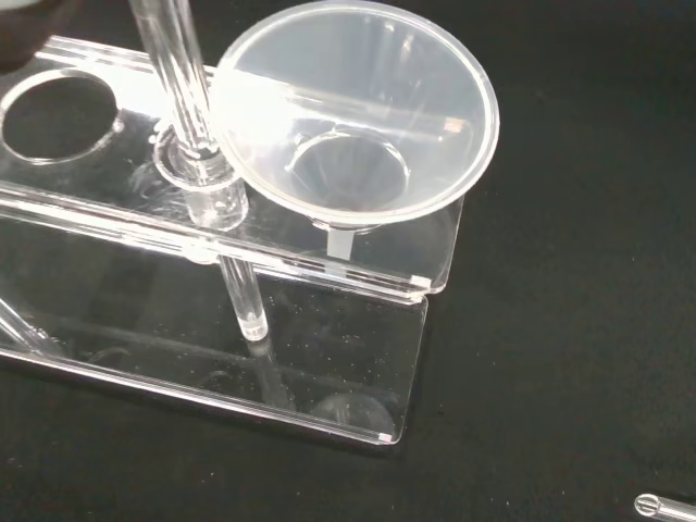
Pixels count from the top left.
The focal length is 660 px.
<question>What's the distance to the surface at 593,184 from the camera position?</question>
<answer>From the lens, the surface at 593,184 is about 46.3 cm away.</answer>
<question>What's the distance to the surface at 523,196 from the camera position?</question>
<answer>From the lens, the surface at 523,196 is about 45.8 cm away.</answer>
<question>What's the distance to the surface at 571,339 from the camera position?</question>
<answer>From the lens, the surface at 571,339 is about 40.5 cm away.</answer>
<question>What's the distance to the surface at 433,259 from the camera position?</question>
<answer>From the lens, the surface at 433,259 is about 23.1 cm away.</answer>
<question>What's the distance to the surface at 319,451 from the camera position?</question>
<answer>From the lens, the surface at 319,451 is about 37.0 cm away.</answer>
<question>What's the distance to the surface at 201,238 from the camera position?</question>
<answer>From the lens, the surface at 201,238 is about 23.9 cm away.</answer>
<question>How far from the camera would you say the surface at 221,147 is?</question>
<answer>The camera's distance to the surface at 221,147 comes out to 20.3 cm.</answer>
<question>How far do you reckon the surface at 523,196 is from the surface at 221,147?</question>
<answer>Straight-line distance, the surface at 523,196 to the surface at 221,147: 30.0 cm.</answer>
